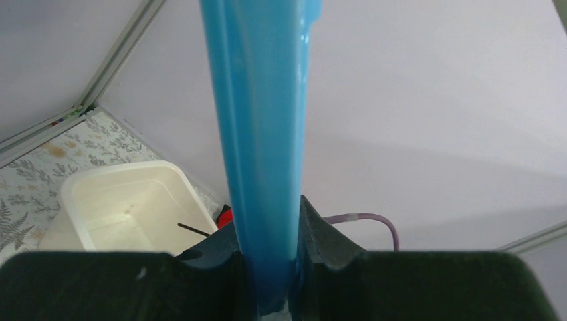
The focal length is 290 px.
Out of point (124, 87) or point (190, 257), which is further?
point (124, 87)

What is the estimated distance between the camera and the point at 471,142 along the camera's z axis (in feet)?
2.458

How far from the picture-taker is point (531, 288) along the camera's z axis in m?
0.032

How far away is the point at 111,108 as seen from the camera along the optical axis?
78.2cm

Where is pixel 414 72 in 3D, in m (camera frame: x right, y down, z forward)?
(0.307, -0.215, 0.674)

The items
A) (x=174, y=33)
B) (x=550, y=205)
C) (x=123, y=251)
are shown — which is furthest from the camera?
(x=550, y=205)

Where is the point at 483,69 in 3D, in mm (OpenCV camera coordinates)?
(459, -217, 658)

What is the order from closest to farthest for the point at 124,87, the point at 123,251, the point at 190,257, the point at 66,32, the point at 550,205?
the point at 190,257, the point at 66,32, the point at 123,251, the point at 124,87, the point at 550,205

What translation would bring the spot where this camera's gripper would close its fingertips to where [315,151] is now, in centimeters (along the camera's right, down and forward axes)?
(8.8, -5.3, 65.2)

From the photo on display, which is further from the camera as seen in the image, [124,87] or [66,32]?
[124,87]

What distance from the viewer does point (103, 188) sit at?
49.8 cm

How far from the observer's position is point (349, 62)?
2.210 ft

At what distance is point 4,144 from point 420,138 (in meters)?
0.932

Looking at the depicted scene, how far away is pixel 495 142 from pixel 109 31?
3.133ft

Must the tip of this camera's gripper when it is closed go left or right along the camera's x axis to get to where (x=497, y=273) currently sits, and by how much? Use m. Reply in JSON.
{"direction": "right", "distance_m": 0.027}

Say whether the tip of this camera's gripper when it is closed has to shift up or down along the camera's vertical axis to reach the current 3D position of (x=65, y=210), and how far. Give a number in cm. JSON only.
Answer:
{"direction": "down", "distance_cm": 4.6}

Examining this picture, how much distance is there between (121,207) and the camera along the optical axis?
0.615m

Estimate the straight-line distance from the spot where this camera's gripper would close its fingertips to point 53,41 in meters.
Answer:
0.535

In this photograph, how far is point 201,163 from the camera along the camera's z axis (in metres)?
0.847

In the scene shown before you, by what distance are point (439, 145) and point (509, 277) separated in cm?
82.8

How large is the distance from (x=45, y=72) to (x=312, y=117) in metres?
0.560

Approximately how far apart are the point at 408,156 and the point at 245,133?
80.0 centimetres

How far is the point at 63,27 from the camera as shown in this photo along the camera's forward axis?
1.500 feet

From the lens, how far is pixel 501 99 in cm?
68.9

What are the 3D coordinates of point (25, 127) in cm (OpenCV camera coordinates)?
(-55.5, -7.8, 60.9)

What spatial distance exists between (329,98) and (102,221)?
1.911 ft

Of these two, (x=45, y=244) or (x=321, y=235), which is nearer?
(x=321, y=235)
